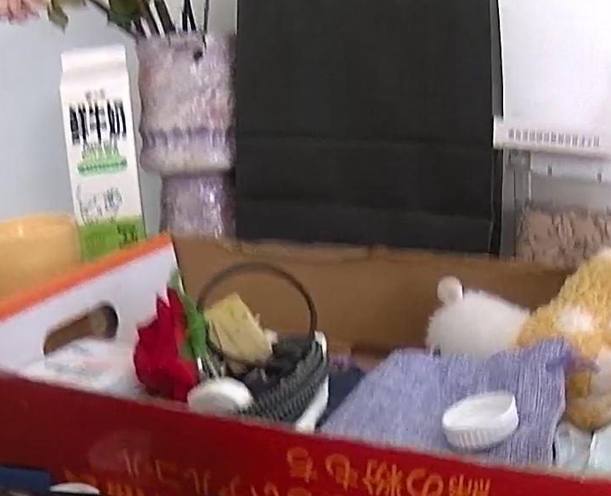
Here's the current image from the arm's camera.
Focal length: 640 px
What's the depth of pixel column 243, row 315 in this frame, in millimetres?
289 millimetres.
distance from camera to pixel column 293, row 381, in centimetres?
25.1 centimetres.
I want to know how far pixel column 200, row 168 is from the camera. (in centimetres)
64.9 centimetres.
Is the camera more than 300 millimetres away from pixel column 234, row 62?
Yes.
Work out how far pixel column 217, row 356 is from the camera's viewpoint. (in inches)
10.9 inches.
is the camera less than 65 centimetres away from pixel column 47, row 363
Yes.
